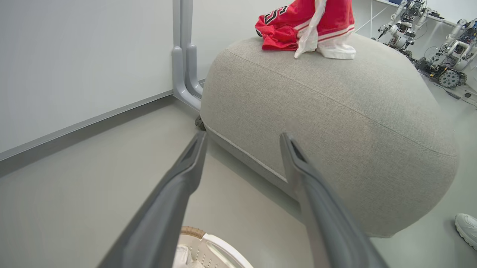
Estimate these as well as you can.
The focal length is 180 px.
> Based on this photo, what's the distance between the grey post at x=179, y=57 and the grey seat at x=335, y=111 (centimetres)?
approx. 53.3 cm
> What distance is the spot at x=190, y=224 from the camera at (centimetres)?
approx. 41.7 cm
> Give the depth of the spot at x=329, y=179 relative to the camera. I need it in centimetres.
approx. 35.3 cm
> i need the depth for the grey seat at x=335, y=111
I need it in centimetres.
approx. 32.8 cm
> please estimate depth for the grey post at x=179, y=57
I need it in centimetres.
approx. 62.9 cm
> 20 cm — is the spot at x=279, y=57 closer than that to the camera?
no
